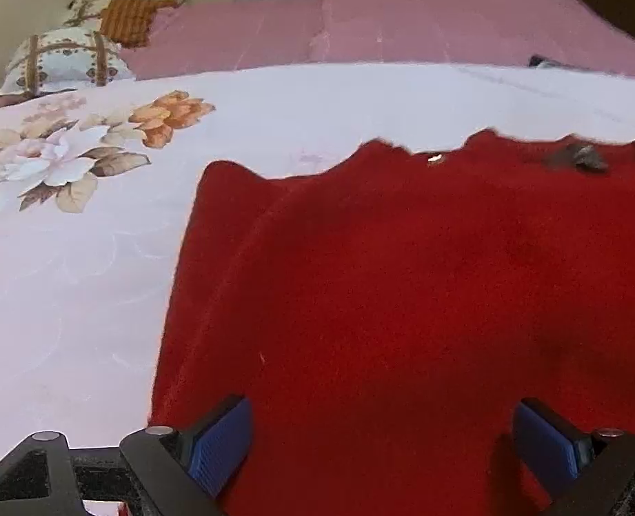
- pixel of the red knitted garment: [522, 288]
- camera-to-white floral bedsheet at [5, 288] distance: 249 millimeters.
